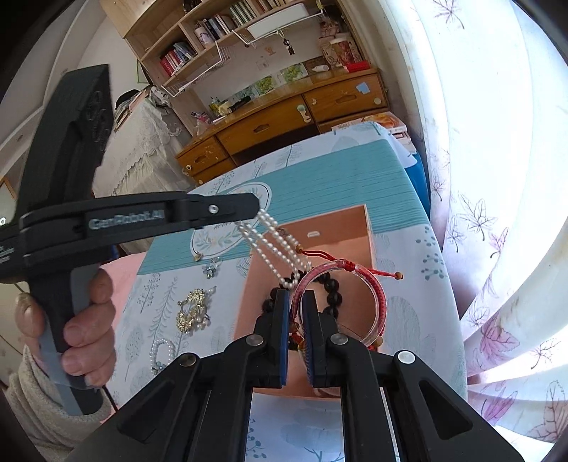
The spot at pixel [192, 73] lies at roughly 105.1 centimetres from the camera.
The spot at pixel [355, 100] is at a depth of 74.0 centimetres.
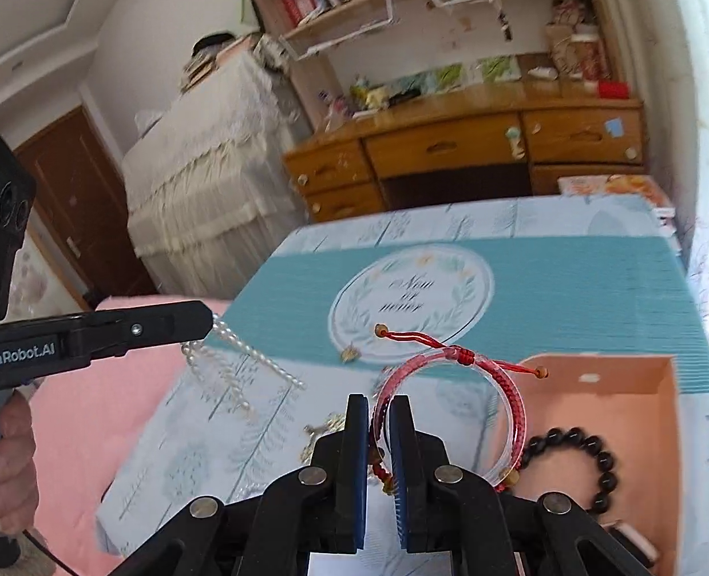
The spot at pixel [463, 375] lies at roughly 30.0 centimetres from the camera.
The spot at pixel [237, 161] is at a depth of 127.6 centimetres.
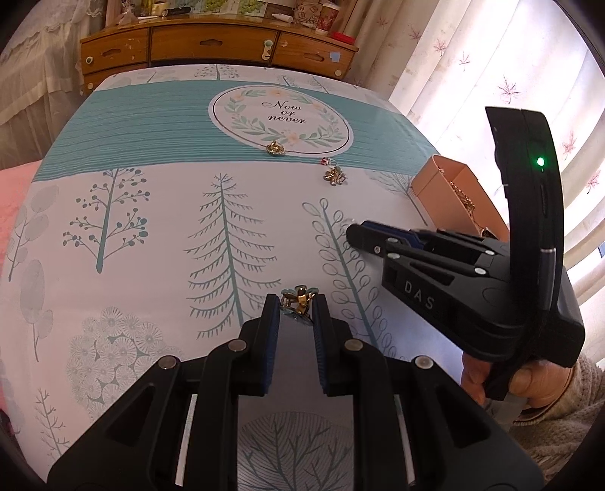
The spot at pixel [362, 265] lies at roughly 18.3 centimetres from the camera.
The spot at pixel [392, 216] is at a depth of 22.8 centimetres.
